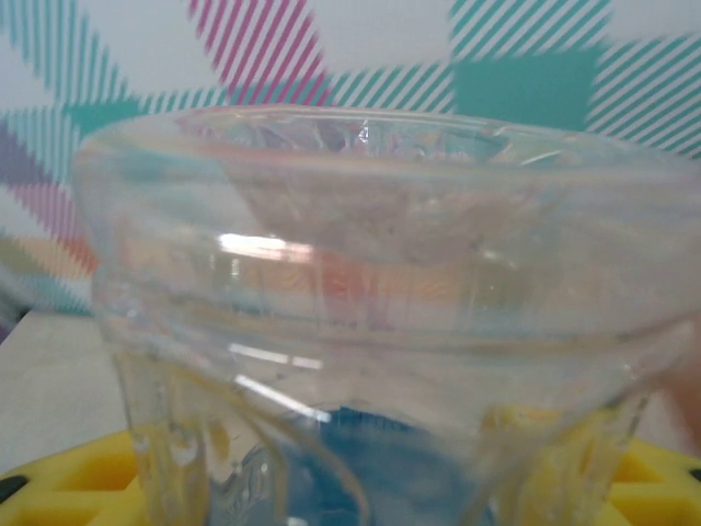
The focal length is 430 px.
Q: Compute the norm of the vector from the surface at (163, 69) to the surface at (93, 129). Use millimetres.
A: About 120 mm.
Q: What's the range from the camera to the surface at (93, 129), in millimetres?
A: Its depth is about 403 mm.
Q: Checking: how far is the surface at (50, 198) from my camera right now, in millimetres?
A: Roughly 507 mm from the viewpoint.
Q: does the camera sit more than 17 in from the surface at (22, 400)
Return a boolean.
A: True
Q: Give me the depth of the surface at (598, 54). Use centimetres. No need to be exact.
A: Depth: 25 cm.
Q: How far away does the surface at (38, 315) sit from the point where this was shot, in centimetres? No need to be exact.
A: Somewhere near 73 cm.
